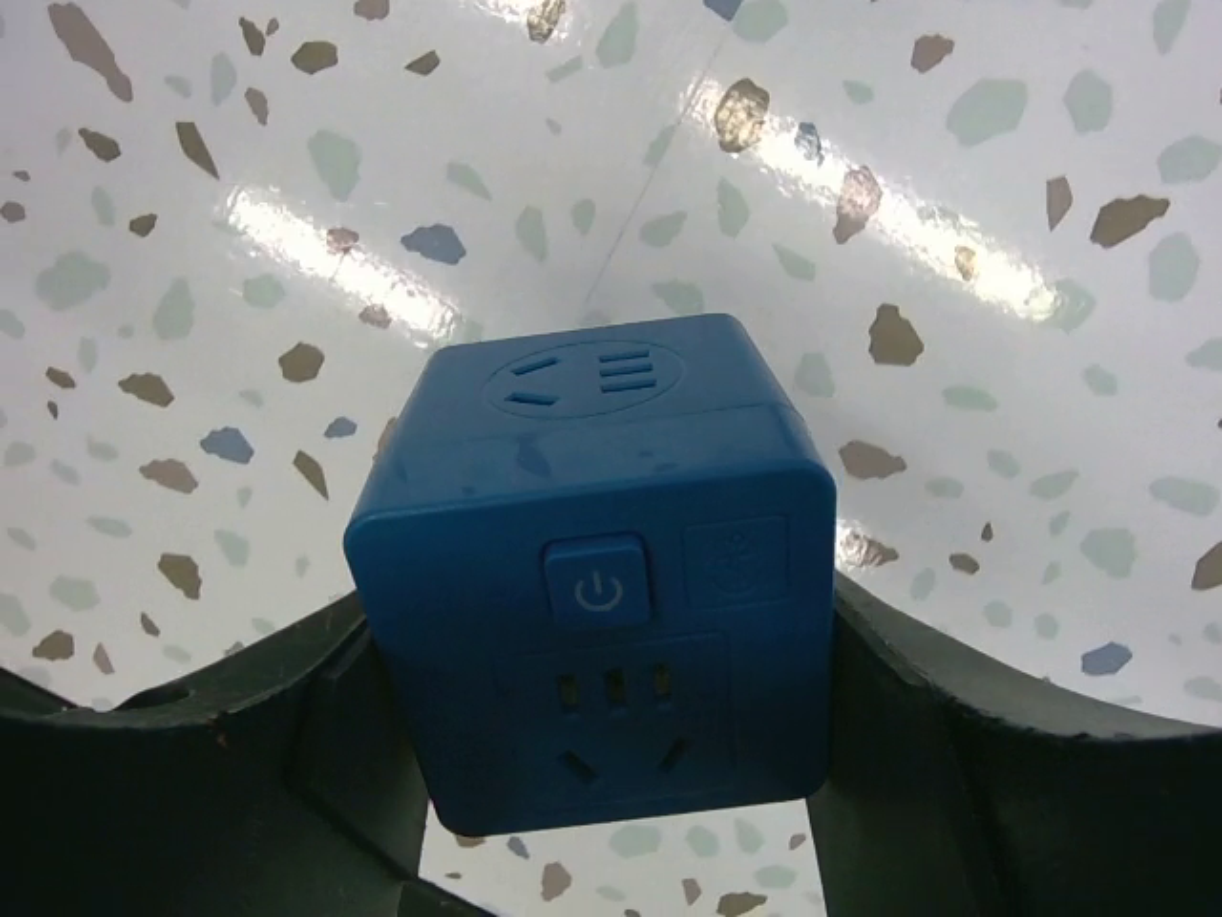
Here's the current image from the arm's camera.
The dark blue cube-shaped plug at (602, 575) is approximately 2 inches in width.
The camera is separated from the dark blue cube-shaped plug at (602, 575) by 3 inches.
